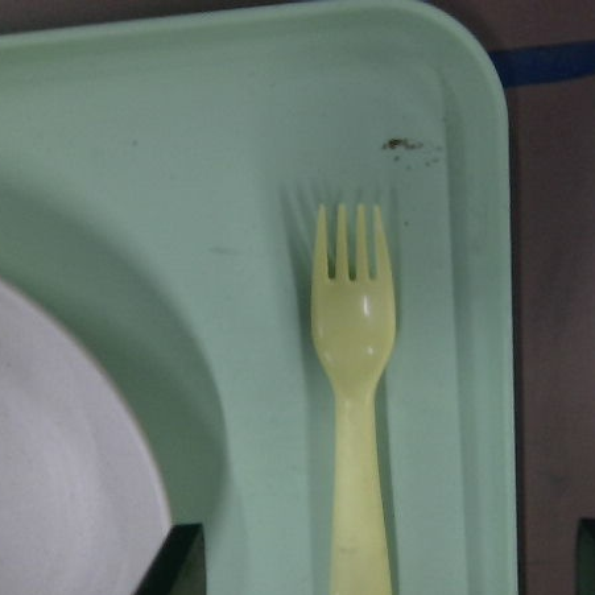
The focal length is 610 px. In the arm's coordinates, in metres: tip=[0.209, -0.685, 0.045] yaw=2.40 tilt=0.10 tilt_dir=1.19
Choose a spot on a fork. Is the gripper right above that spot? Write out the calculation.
Fork: at (352, 310)
Going straight down, the gripper lands at: (374, 470)
Offset right in the image ≈ -0.006 m
Offset up in the image ≈ 0.054 m
Image right, in the arm's axes = (cos(yaw), sin(yaw)) = (cos(2.40), sin(2.40)) = (-0.737, 0.675)
Image up, in the arm's axes = (-sin(yaw), cos(yaw)) = (-0.675, -0.737)
Move = offset right × image right + offset up × image up = -0.006 × (-0.737, 0.675) + 0.054 × (-0.675, -0.737) = (-0.032, -0.044) m
New position = tip + move = (0.209, -0.685) + (-0.032, -0.044) = (0.177, -0.729) m
Distance to move = √((-0.032)² + (-0.044)²) = 0.054 m
Lined up (within 0.02 m)? 0.054 ≥ 0.02, so no
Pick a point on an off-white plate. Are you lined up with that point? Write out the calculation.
Off-white plate: at (44, 511)
Going straight down, the gripper lands at: (374, 470)
Offset right in the image ≈ -0.107 m
Offset up in the image ≈ -0.010 m
Image right, in the arm's axes = (cos(yaw), sin(yaw)) = (cos(2.40), sin(2.40)) = (-0.737, 0.675)
Image up, in the arm's axes = (-sin(yaw), cos(yaw)) = (-0.675, -0.737)
Move = offset right × image right + offset up × image up = -0.107 × (-0.737, 0.675) + (-0.010) × (-0.675, -0.737) = (0.086, -0.065) m
New position = tip + move = (0.209, -0.685) + (0.086, -0.065) = (0.295, -0.750) m
Distance to move = √(0.086² + (-0.065)²) = 0.108 m
Lined up (within 0.02 m)? 0.108 ≥ 0.02, so no
